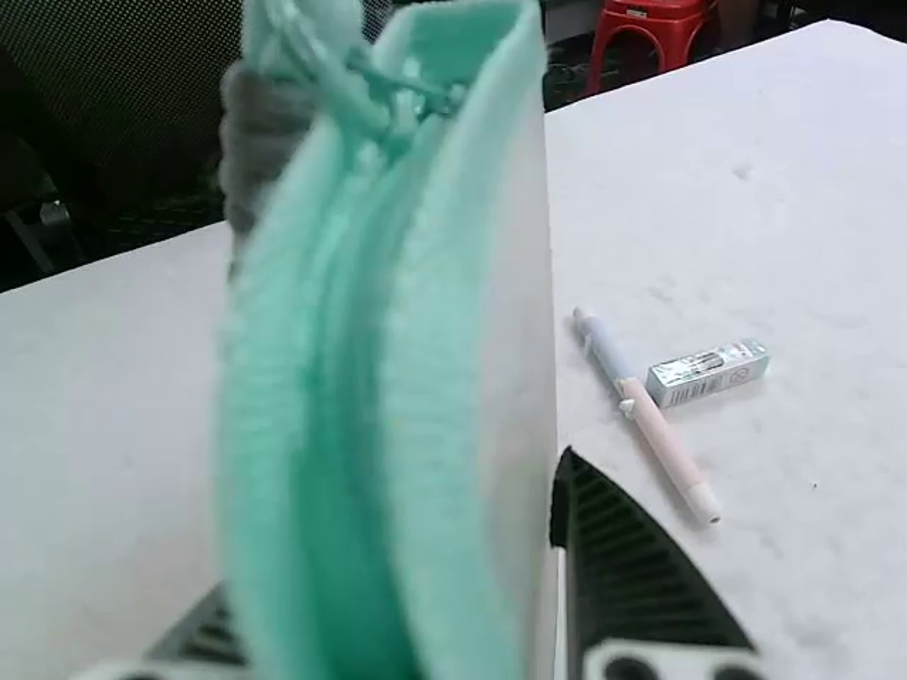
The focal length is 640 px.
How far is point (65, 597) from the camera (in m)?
0.271
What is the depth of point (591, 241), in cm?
41.9
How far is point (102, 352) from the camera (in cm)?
37.8
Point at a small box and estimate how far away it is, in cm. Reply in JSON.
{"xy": [685, 378], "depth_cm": 31.1}
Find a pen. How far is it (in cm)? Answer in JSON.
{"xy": [638, 404], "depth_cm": 30.9}
